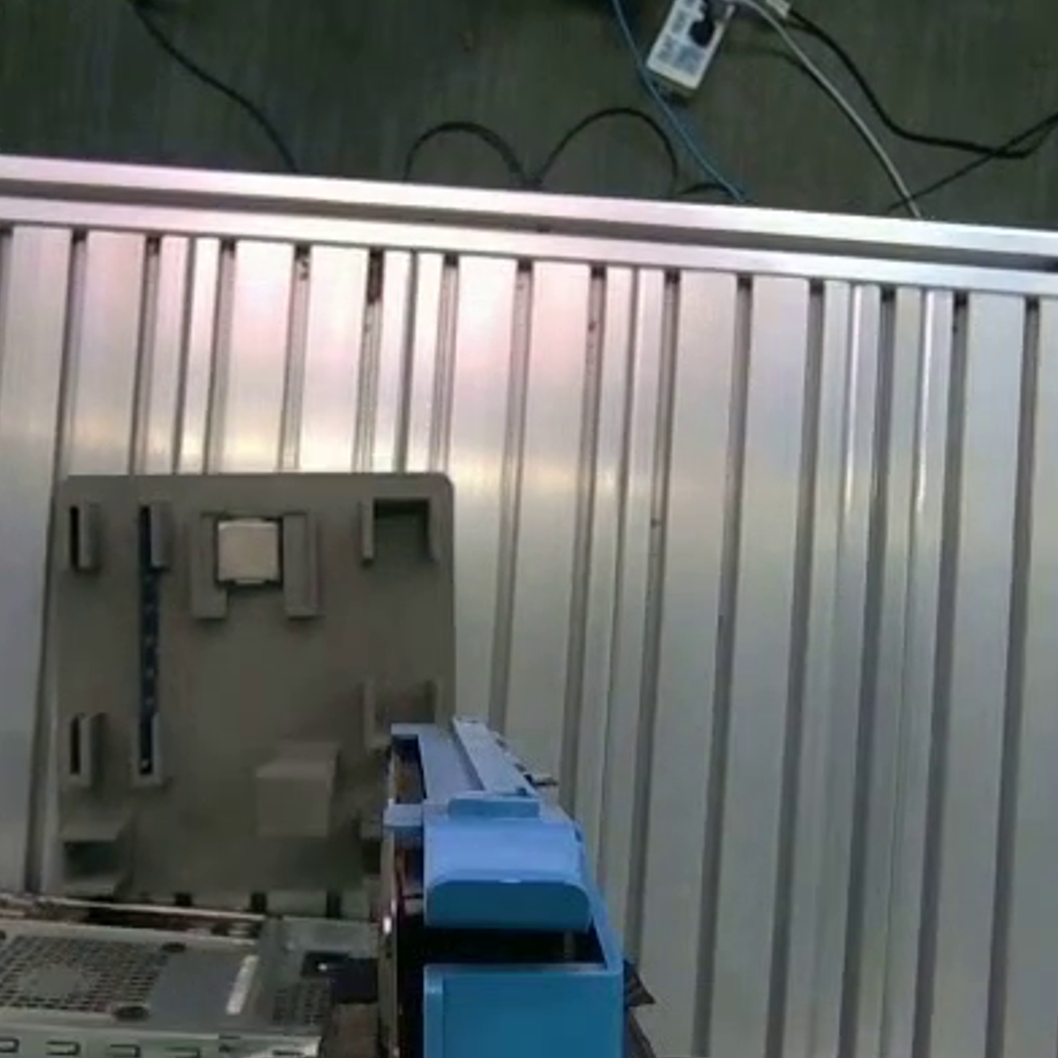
Tell me how far into the scene the ribbed bench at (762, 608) sits, measured from the camera. 575mm
Does the grey fixture plate measure less than 290mm from side to side? True or false? true
